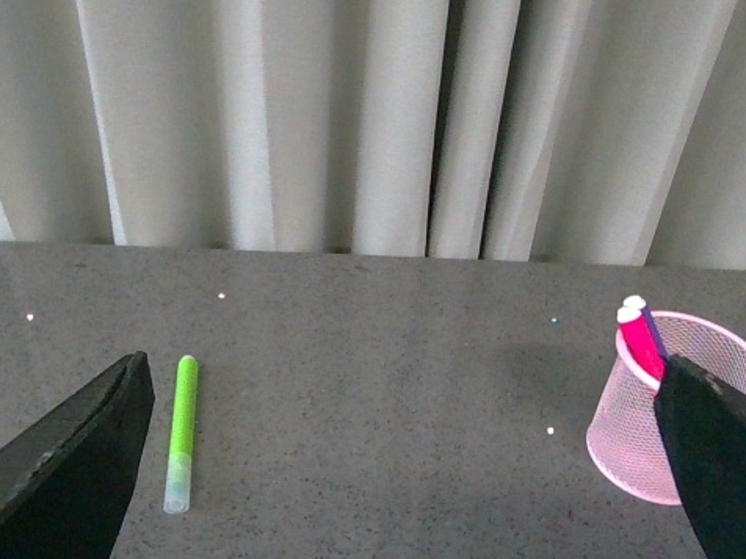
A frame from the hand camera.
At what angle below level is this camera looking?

roughly 34 degrees

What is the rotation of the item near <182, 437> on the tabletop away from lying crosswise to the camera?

roughly 79 degrees

